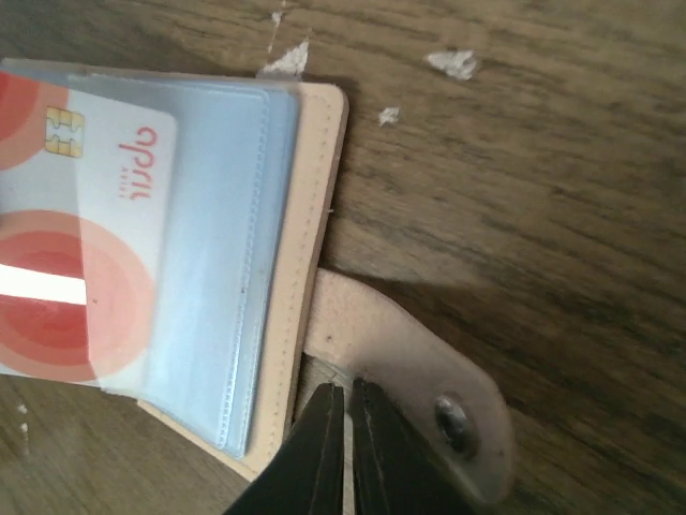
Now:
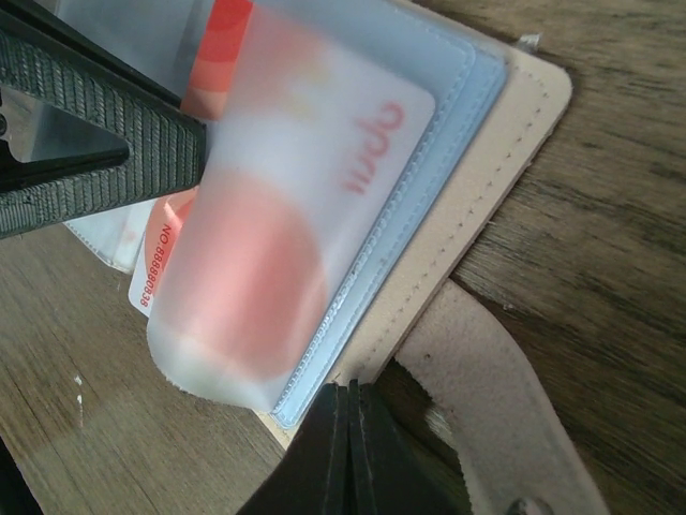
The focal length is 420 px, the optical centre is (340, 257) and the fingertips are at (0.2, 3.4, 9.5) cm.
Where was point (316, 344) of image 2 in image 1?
[235, 367]
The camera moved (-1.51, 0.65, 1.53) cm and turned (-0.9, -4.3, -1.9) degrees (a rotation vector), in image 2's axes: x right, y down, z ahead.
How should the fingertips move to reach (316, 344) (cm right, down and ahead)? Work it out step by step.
Match in image 1: (235, 367)
Lens distortion: small
Without the rotation = (235, 367) rotated by (0.9, 4.3, 1.9) degrees = (265, 355)
Parallax in x = 265 - 316 = -51 px
Pixels from centre = 265 - 340 = -75 px
Depth = (focal length × move right - pixels from centre × move ahead) / parallax = (420 × (-1.51) - (-75) × 1.53) / (-51) = (-634.2 - (-114.75)) / (-51) = -519.45 / (-51) = 10.2 cm
Right of the camera = (x - centre x) × depth / focal length = (316 - 340) × 10.2 / 420 = -0.6 cm
Down from the camera = (y - centre y) × depth / focal length = (344 - 257) × 10.2 / 420 = 2.1 cm
From the fingertips = (right, down, depth) - fingertips = (-0.6, 2.1, 10.2) - (0.2, 3.4, 9.5) = (-0.8, -1.3, 0.7) cm
Between the fingers? maybe
